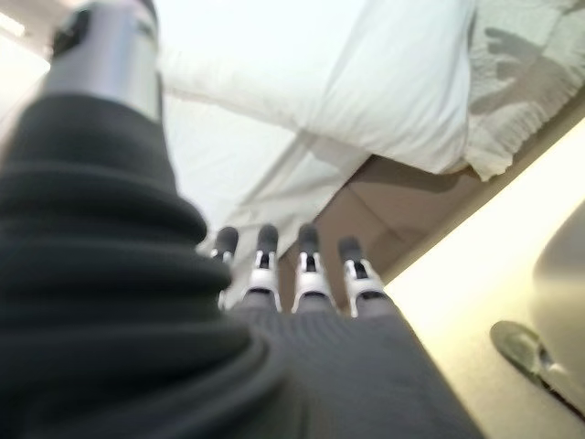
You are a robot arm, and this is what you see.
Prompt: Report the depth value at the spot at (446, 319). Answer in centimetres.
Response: approximately 53.1 cm

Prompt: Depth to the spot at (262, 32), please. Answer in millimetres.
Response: approximately 483 mm

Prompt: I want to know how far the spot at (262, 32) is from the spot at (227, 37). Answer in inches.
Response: approximately 4.3 in

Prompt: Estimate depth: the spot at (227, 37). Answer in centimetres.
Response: approximately 55.5 cm

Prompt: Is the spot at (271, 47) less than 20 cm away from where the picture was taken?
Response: no

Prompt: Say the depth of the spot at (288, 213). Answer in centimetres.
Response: approximately 55.1 cm

